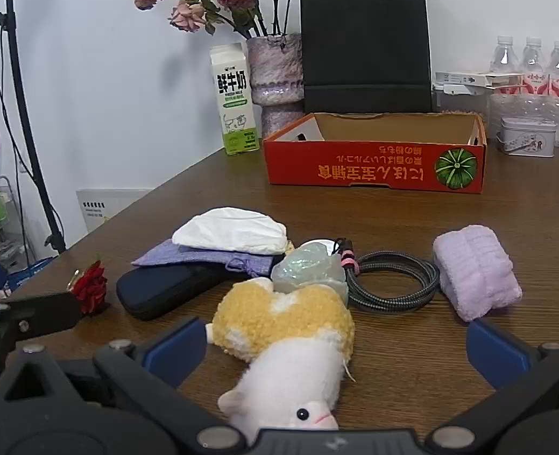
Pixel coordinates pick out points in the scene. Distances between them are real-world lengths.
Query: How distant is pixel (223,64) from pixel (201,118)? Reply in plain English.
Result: The actual distance between pixel (201,118) and pixel (223,64) is close to 11.5 in.
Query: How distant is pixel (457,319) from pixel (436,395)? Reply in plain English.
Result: The actual distance between pixel (436,395) and pixel (457,319) is close to 3.3 in.
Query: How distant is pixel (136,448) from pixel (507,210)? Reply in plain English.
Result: The actual distance between pixel (507,210) and pixel (136,448) is close to 19.9 in.
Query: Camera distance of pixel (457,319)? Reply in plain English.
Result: In this image, the depth of pixel (457,319) is roughly 11.6 in.
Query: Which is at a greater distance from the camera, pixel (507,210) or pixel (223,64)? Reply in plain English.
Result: Between pixel (507,210) and pixel (223,64), the one lying at greater depth is pixel (223,64).
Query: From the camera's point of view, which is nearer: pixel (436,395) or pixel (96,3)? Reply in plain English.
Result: In the depth comparison of pixel (436,395) and pixel (96,3), the closer one is pixel (436,395).
